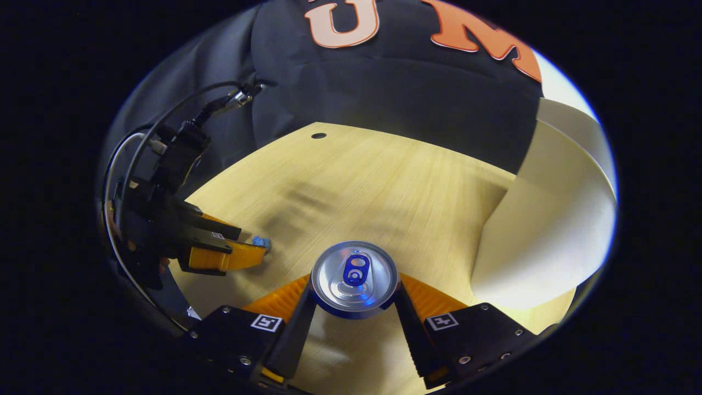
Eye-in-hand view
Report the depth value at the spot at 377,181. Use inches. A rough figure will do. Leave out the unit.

14

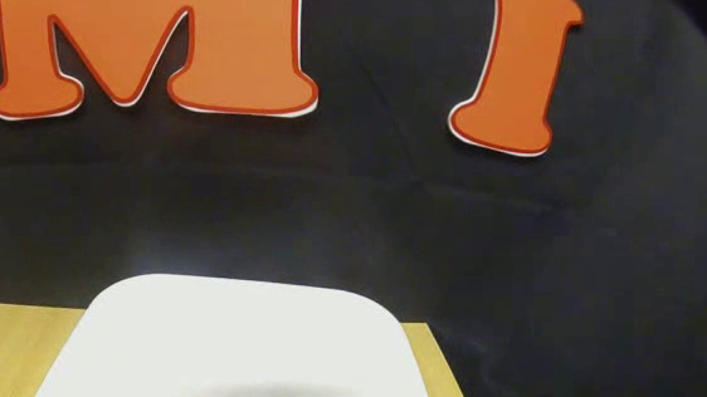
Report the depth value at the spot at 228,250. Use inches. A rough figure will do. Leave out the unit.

19

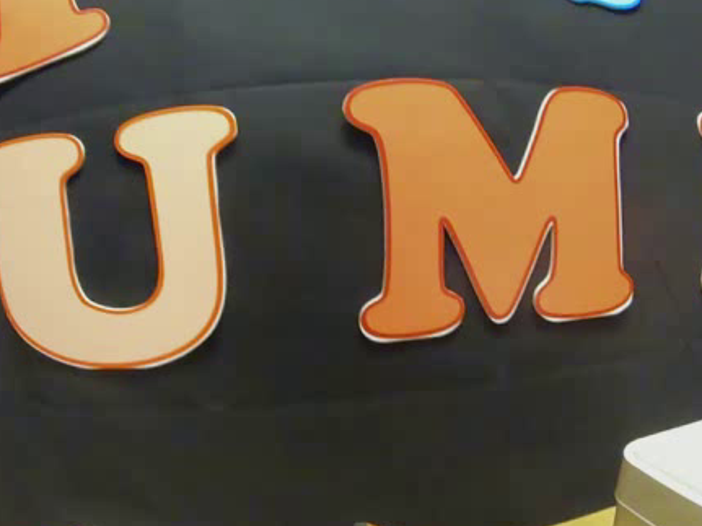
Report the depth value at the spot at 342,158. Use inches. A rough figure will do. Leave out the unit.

21

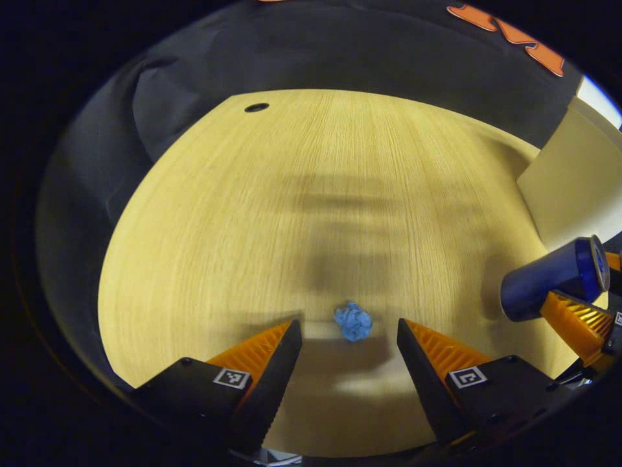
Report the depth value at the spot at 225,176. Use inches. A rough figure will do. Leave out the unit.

8

